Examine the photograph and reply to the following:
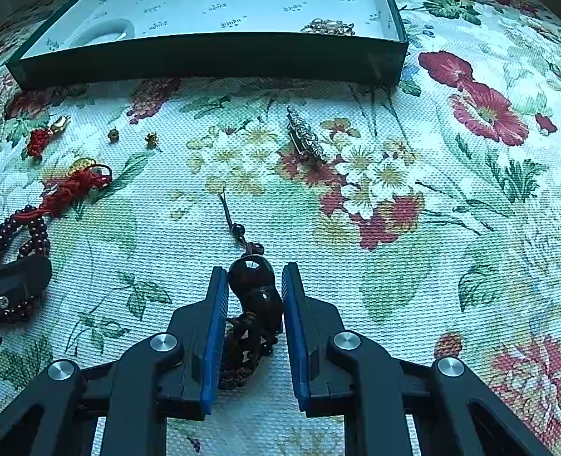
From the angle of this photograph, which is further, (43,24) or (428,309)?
(43,24)

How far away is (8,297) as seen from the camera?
0.344 ft

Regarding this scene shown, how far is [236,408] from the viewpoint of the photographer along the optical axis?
0.12 m

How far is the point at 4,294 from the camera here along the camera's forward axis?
0.335 feet

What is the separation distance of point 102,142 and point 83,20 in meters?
0.23

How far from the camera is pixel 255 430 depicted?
11.7 centimetres

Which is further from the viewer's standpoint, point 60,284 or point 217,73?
point 217,73

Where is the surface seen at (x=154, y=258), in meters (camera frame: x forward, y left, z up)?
(0.154, 0.059, -0.015)

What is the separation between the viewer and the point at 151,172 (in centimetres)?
17.9

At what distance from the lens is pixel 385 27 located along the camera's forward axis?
22.8 centimetres

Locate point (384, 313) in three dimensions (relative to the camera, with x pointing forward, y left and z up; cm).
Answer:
(13.8, -4.4, -3.7)

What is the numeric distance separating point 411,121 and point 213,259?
5.49 inches

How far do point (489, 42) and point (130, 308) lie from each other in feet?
1.14

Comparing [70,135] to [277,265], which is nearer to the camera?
[277,265]

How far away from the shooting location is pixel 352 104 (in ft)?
0.65

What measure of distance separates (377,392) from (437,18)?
329 millimetres

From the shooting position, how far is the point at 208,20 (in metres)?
0.26
